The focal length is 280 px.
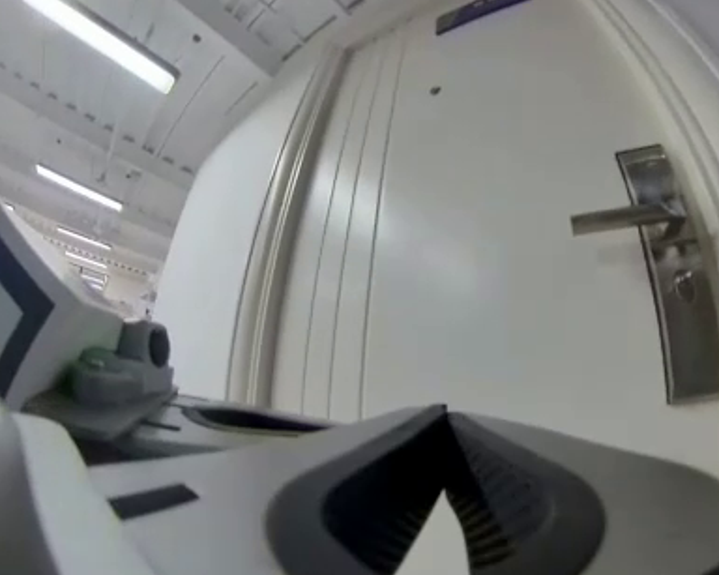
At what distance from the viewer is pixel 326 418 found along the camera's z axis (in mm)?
507

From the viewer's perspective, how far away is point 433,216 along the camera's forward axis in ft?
1.494

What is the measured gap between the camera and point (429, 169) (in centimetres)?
48.9

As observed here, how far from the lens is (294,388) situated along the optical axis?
586 mm

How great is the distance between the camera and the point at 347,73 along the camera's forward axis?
0.886 metres

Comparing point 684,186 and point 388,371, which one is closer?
point 684,186

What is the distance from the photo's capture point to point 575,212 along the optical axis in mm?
292

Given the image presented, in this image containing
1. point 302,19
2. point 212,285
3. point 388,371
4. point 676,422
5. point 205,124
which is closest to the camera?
point 676,422

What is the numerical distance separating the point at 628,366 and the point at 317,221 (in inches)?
26.12

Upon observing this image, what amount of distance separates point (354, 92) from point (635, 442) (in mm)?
1045

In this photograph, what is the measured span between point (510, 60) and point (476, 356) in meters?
0.597

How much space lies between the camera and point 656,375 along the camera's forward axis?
0.191 meters

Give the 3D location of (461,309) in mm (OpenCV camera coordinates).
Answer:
(143, 34, 381)

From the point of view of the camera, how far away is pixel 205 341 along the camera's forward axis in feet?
2.883

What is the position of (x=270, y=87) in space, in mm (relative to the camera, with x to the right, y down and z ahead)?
(-571, -1112, 1432)

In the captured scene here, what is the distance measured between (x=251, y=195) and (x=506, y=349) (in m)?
0.907

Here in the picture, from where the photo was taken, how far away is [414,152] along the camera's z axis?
1.735 ft

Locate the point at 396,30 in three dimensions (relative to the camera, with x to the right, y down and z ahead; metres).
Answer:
(0.069, -0.913, 0.785)

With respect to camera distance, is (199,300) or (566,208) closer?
(566,208)

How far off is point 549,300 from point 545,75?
434mm

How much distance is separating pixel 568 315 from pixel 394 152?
0.479 meters

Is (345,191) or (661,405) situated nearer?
(661,405)

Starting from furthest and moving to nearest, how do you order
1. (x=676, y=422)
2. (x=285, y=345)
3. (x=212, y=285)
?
(x=212, y=285) > (x=285, y=345) > (x=676, y=422)
